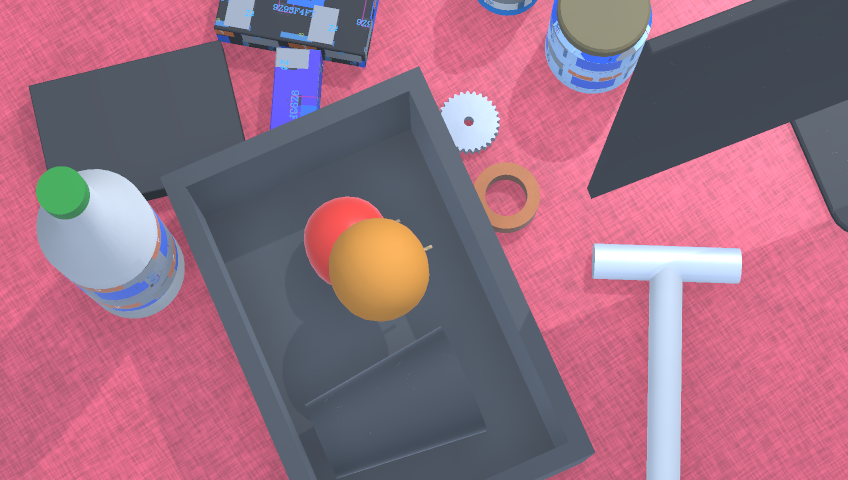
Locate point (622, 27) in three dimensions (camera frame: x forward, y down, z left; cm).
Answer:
(138.5, -15.3, -14.3)

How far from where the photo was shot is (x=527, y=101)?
1.493m

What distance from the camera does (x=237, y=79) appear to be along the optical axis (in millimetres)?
1497

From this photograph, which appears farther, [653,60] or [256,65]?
[256,65]

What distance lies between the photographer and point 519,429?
4.743 feet

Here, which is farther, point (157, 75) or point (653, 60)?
point (157, 75)

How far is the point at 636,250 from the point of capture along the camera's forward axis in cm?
144.8

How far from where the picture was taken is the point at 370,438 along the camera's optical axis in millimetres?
1374

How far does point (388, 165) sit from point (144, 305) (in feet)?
0.711

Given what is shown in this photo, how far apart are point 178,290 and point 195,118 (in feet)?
0.430

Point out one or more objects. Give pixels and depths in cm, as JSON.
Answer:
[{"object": "box", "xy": [140, 116], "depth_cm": 146.3}]

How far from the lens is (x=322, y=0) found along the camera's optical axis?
57.83 inches

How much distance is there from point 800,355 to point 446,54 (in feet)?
1.168

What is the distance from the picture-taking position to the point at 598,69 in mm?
1418

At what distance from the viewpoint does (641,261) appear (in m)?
1.444

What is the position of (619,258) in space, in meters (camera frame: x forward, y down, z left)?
(1.444, 0.014, -0.146)

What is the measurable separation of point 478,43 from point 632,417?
0.313 metres

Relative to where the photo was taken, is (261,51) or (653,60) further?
(261,51)
